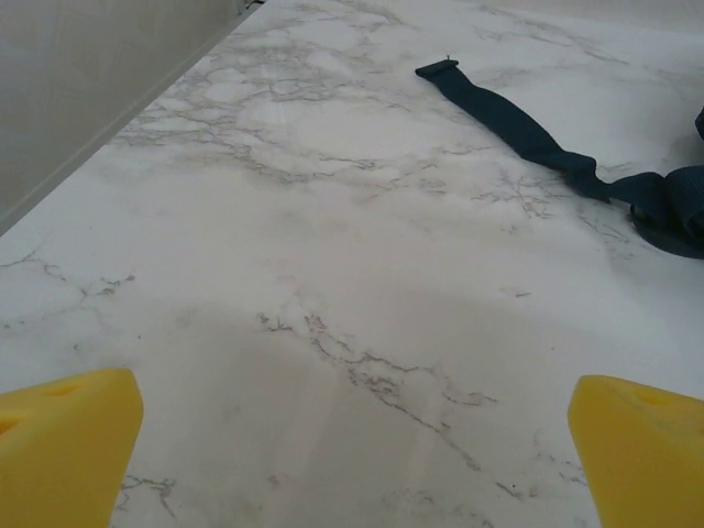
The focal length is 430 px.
Which way should I jog the tool to line it up with the strap at pixel (666,204), left or right?
right
How far should the end effector advance along its axis to be level with the strap at pixel (666,204) in mm? Just the number.
126
